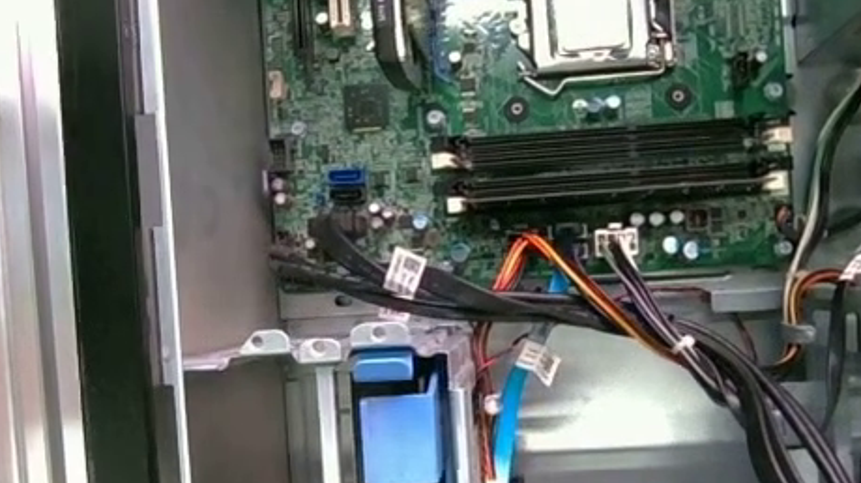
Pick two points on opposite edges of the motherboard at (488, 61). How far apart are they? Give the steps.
Actual span ≈ 24.5 cm
Opposite edges: (266, 61), (787, 61)
Span in pixels = 787 - 266 = 521 px
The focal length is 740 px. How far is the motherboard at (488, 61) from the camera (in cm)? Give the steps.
Depth = focal length · actual span / span in pixels = 740 · 24.5 / 521 = 34.8 cm
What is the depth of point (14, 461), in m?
0.39
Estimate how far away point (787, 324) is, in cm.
32.0
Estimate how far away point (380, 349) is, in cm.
21.6
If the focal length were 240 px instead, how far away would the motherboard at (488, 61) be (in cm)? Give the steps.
Depth = focal length · actual span / span in pixels = 240 · 24.5 / 521 = 11.3 cm
